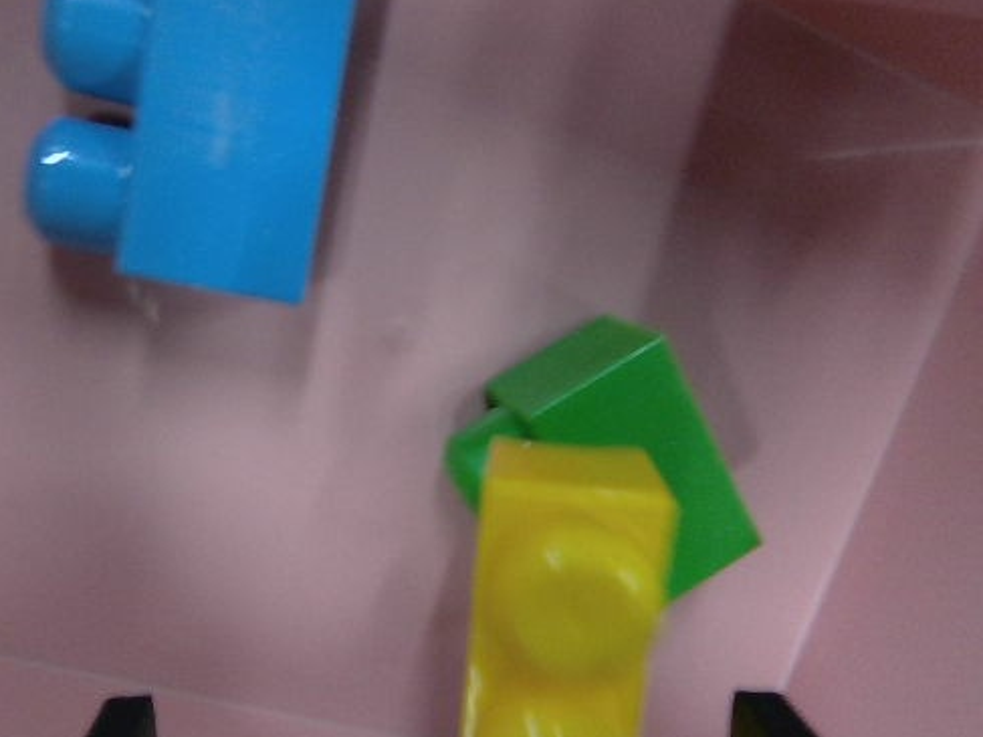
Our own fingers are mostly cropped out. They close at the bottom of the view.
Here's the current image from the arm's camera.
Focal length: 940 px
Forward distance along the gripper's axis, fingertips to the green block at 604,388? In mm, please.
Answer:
62 millimeters.
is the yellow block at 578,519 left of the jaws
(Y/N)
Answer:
N.
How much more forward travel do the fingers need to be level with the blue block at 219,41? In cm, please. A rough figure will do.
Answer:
4 centimeters.
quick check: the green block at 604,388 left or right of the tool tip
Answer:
Right.
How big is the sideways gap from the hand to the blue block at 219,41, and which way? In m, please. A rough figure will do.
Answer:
0.04 meters to the left.
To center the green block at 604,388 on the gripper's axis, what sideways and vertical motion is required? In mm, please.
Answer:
40 millimeters to the right / 46 millimeters up.
